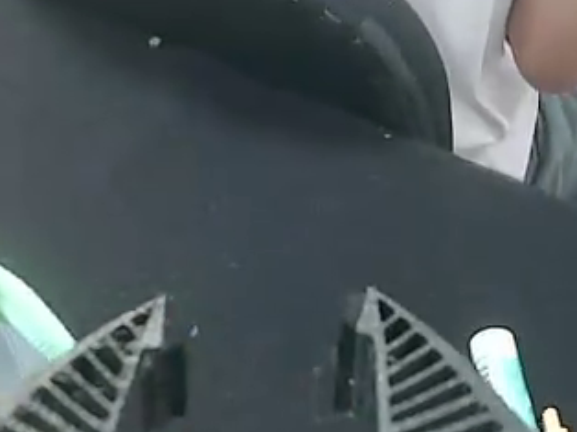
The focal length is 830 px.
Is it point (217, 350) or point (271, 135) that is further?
point (271, 135)

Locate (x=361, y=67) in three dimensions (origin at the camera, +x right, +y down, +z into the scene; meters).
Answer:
(0.042, -0.086, 0.484)

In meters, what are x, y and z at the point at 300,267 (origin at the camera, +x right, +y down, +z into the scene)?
(0.006, 0.026, 0.432)

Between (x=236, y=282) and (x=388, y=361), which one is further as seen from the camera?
(x=236, y=282)

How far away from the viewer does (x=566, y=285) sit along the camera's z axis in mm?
437

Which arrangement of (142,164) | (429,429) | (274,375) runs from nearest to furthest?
1. (429,429)
2. (274,375)
3. (142,164)

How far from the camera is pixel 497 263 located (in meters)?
0.444

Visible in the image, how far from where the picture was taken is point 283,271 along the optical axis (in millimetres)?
429

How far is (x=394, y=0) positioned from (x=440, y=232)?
5.34 inches

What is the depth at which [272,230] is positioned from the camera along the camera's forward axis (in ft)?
1.466

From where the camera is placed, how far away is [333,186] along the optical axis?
47.3 centimetres

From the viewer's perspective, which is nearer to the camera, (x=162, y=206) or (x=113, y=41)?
(x=162, y=206)

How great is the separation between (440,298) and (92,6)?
31.8cm

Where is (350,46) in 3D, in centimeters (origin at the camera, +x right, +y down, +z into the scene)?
(3.5, -9.7, 47.5)

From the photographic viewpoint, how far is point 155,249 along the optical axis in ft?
1.416

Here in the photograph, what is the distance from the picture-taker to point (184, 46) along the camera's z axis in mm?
548

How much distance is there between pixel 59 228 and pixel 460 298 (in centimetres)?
21.0

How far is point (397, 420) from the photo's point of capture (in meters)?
0.099

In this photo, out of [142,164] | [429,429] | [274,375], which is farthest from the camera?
[142,164]

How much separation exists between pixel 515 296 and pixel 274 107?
184 millimetres

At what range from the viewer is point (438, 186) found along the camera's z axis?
479mm

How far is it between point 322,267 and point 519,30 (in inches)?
8.46

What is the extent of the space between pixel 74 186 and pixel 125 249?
0.182ft
